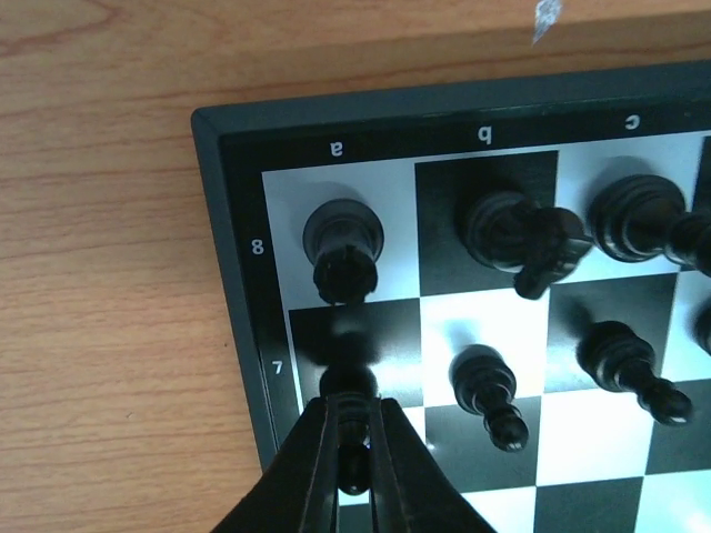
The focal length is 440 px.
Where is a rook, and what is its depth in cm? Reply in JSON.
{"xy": [342, 247], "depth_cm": 7.1}
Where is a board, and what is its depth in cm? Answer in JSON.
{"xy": [228, 278], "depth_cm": 10.1}
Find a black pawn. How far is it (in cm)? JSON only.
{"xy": [348, 386], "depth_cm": 10.8}
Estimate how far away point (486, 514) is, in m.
0.128
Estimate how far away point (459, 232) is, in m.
0.099
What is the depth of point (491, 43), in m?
0.101
